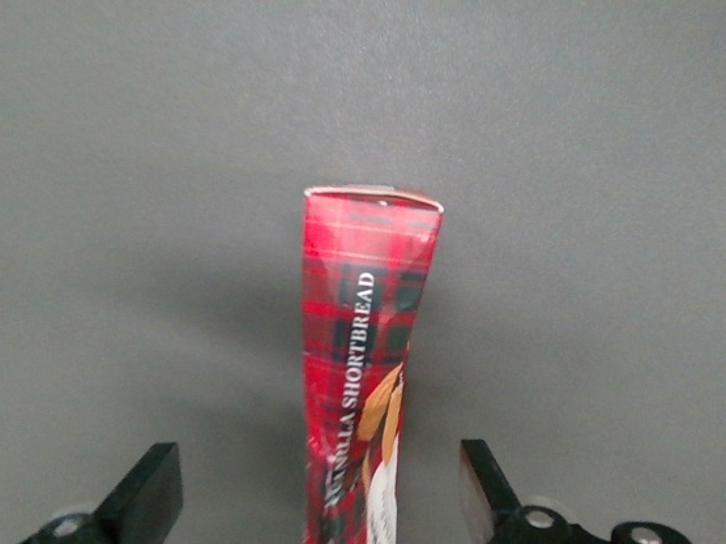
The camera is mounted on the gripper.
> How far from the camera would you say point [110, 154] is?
24.8 cm
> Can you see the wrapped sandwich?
No
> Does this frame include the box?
Yes
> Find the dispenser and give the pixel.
No dispenser in view, so I can't say.
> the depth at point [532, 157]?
24.8 cm
